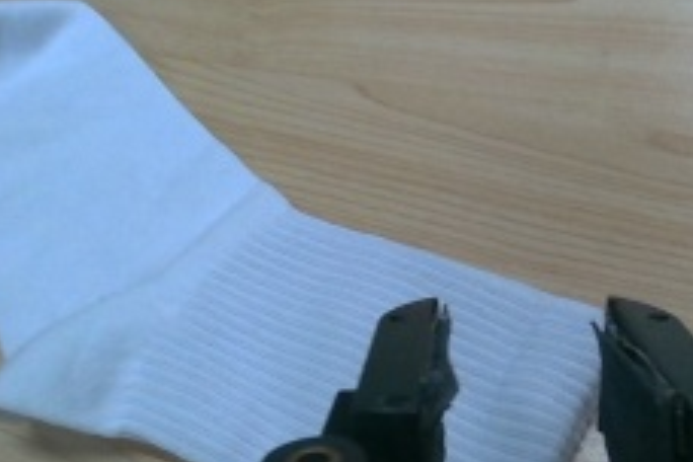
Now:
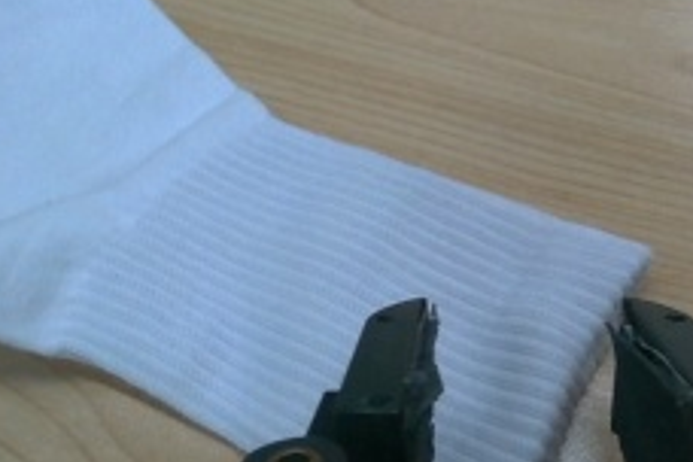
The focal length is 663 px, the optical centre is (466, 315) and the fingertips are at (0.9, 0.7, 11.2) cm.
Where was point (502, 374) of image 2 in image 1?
[505, 440]
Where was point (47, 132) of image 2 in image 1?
[93, 229]
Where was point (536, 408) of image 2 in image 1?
out of view
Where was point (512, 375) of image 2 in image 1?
[514, 441]
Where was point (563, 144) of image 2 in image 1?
[551, 221]
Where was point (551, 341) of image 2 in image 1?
[546, 411]
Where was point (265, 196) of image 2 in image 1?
[290, 282]
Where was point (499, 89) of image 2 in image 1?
[492, 171]
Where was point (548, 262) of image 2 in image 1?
[541, 337]
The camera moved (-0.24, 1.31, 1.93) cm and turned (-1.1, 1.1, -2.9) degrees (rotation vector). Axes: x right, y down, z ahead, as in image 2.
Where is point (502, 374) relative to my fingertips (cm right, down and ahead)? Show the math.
Same point in image 1: (505, 440)
Lens distortion: small
Corrected for the turn = (505, 440) rotated by (1.1, -1.1, 2.9) degrees = (486, 428)
Shift in y = 428 − 374 = 54 px
Pixels from centre = 428 − 315 = 113 px
Depth = (focal length × move down − pixels from centre × move ahead) / shift = (663 × 1.31 − 113 × 1.93) / 54 = (868.53 − 218.09) / 54 = 650.44 / 54 = 12.0 cm
Right of the camera = (x − centre x) × depth / focal length = (502 − 466) × 12.0 / 663 = 0.7 cm
Down from the camera = (y − centre y) × depth / focal length = (374 − 315) × 12.0 / 663 = 1.1 cm
From the fingertips = (right, down, depth) − fingertips = (0.7, 1.1, 12.0) − (0.9, 0.7, 11.2) = (-0.2, 0.4, 0.8) cm
Between the fingers? maybe
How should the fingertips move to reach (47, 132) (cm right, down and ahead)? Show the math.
Same point in image 1: (93, 229)
Lens distortion: small
Corrected for the turn = (93, 229) rotated by (1.1, -1.1, 2.9) degrees = (80, 196)
Shift in y = 196 − 132 = 64 px
Pixels from centre = 196 − 315 = -119 px
Depth = (focal length × move down − pixels from centre × move ahead) / shift = (663 × 1.31 − (-119) × 1.93) / 64 = (868.53 − (-229.67)) / 64 = 1098.2 / 64 = 17.2 cm
Right of the camera = (x − centre x) × depth / focal length = (47 − 466) × 17.2 / 663 = -10.9 cm
Down from the camera = (y − centre y) × depth / focal length = (132 − 315) × 17.2 / 663 = -4.7 cm
From the fingertips = (right, down, depth) − fingertips = (-10.9, -4.7, 17.2) − (0.9, 0.7, 11.2) = (-11.8, -5.4, 6.0) cm
Between the fingers? no
